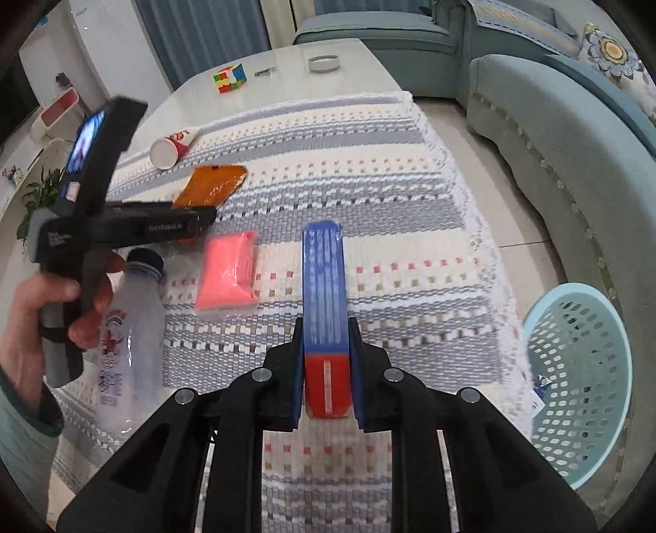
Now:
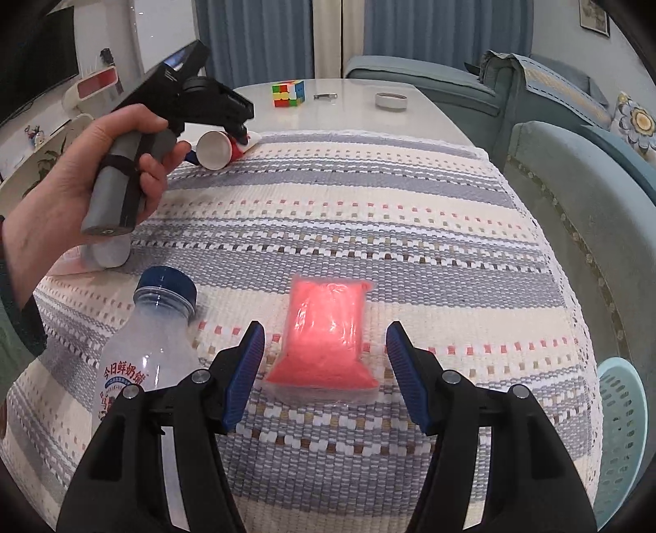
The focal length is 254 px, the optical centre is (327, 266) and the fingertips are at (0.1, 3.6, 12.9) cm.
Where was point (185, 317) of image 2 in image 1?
[155, 281]
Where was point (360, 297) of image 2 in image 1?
[244, 244]
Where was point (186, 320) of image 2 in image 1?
[156, 282]
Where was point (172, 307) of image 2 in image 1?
[147, 274]
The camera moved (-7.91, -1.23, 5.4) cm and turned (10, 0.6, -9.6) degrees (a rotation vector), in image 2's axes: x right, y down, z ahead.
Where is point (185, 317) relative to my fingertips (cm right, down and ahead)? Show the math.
Same point in image 1: (155, 281)
Lens distortion: too large to triangulate
Depth ≈ 12.6 cm
Right of the camera ≈ -8.1 cm
Down from the camera ≈ 2.9 cm
From the fingertips = (right, down, depth) - fingertips = (-8.1, 2.9, 12.6) - (0.1, 3.6, 12.9) = (-8.2, -0.7, -0.3) cm
Between the fingers? no
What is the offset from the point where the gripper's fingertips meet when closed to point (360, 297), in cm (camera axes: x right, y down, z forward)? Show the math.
Same point in image 1: (244, 244)
Lens distortion: small
With the camera's turn undone = (244, 244) rotated by (-10, -0.6, 9.6) degrees = (243, 274)
Parallax in x = 243 - 360 = -117 px
Pixels from centre = 243 - 327 = -84 px
Depth = (focal length · move right - pixels from centre · move ahead) / parallax = (254 · (-7.91) - (-84) · 5.4) / (-117) = (-2009.14 - (-453.6)) / (-117) = -1555.54 / (-117) = 13.3 cm
Right of the camera = (x - centre x) · depth / focal length = (360 - 327) · 13.3 / 254 = 1.7 cm
Down from the camera = (y - centre y) · depth / focal length = (297 - 266) · 13.3 / 254 = 1.6 cm
From the fingertips = (right, down, depth) - fingertips = (1.7, 1.6, 13.3) - (0.1, 3.6, 12.9) = (1.6, -2.0, 0.4) cm
Between the fingers? no
